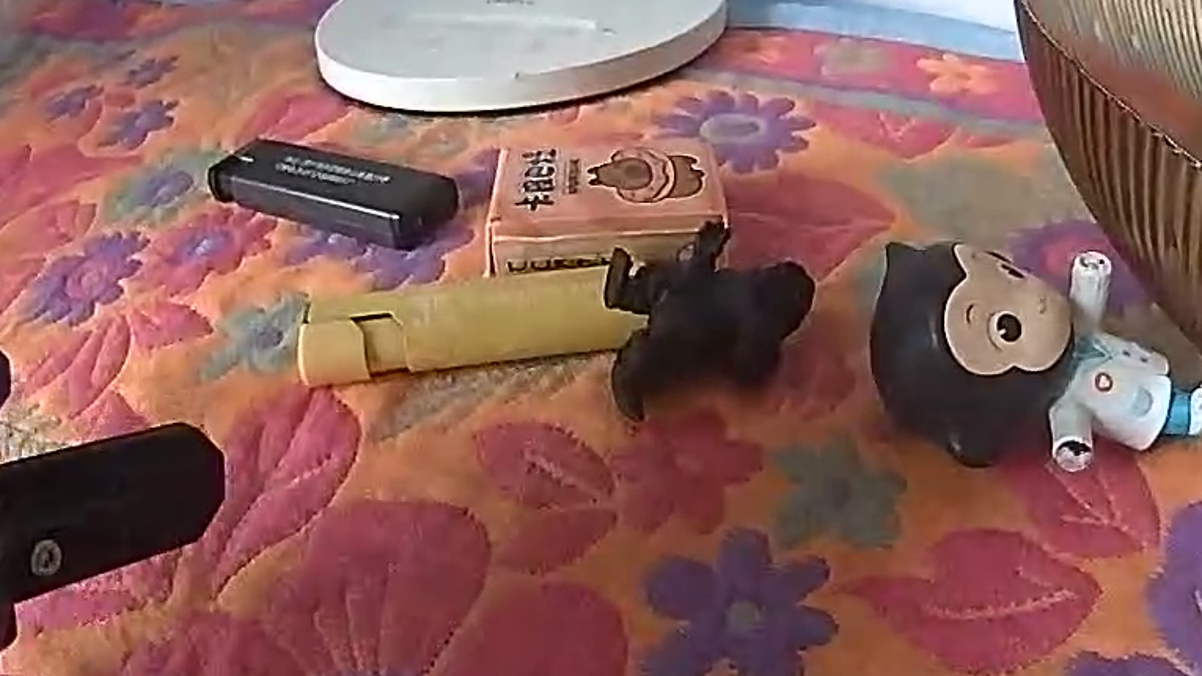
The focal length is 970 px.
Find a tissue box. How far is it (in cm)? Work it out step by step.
Position in the image: (561, 208)
Edge pixels: (488, 210), (722, 189)
Apparent size = sqrt((722 - 488)**2 + (210 - 189)**2) = 235 px
Real size ~ 5.5 cm
Depth = focal length * real size / apparent size = 970 * 5.5 / 235 = 22.7 cm
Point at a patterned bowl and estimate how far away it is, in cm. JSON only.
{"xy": [1180, 52], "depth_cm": 27.0}
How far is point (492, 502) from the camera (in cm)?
17.9
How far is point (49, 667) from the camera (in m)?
0.15
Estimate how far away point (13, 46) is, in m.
0.36
